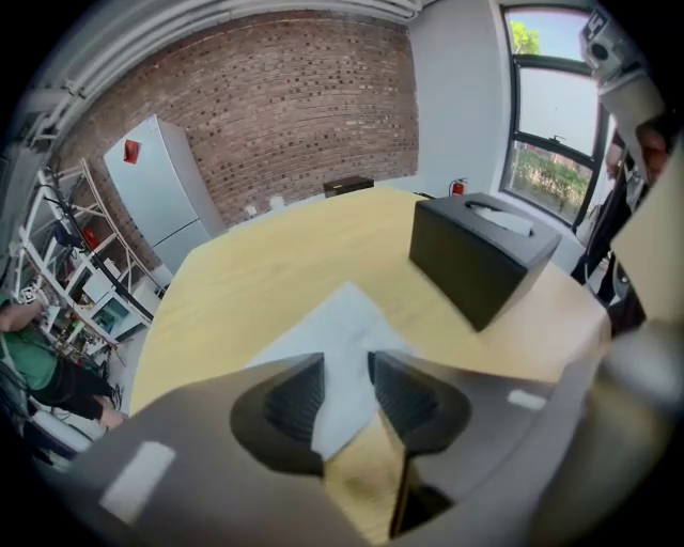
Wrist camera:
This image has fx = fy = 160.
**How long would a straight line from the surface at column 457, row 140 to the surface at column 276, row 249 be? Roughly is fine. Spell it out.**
two hundred twenty-six centimetres

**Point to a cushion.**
cushion not visible

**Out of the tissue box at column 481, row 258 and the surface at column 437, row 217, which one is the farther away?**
the surface at column 437, row 217

